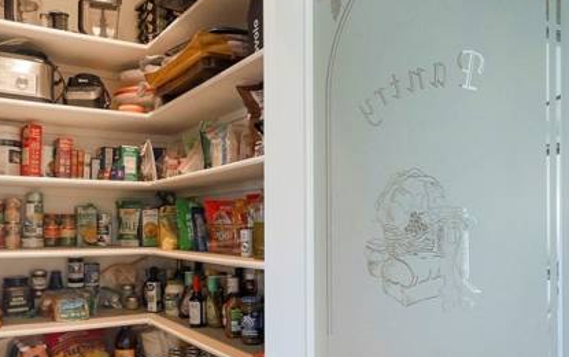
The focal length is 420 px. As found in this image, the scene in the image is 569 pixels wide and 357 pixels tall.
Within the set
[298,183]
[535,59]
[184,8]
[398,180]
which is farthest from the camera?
[184,8]

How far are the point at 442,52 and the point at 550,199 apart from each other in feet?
0.86

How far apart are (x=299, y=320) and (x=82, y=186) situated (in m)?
1.42

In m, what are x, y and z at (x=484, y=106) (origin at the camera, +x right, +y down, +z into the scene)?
(0.26, -0.09, 0.62)

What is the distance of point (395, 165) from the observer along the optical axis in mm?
732

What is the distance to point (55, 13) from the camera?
5.86 feet

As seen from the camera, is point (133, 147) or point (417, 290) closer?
point (417, 290)

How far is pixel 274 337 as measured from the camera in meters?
0.99

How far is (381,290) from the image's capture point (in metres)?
0.73

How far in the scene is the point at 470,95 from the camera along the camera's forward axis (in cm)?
64

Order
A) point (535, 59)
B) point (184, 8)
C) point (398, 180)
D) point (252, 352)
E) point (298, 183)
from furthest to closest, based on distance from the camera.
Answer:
1. point (184, 8)
2. point (252, 352)
3. point (298, 183)
4. point (398, 180)
5. point (535, 59)

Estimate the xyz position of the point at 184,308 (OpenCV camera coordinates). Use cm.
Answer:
(-47, 60, 183)

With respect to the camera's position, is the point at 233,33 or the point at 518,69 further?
the point at 233,33

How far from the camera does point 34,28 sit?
5.43 ft

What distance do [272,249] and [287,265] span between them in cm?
8

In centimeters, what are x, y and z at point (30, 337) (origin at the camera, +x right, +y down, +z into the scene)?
(-121, 76, 176)

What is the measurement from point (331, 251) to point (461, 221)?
0.93 ft

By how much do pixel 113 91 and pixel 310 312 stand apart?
5.93 feet

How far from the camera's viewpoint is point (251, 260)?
133 centimetres

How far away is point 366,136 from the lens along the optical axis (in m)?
0.80

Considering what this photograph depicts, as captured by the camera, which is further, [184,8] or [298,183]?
[184,8]

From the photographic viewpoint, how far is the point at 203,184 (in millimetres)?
1924

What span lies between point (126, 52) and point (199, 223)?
912mm
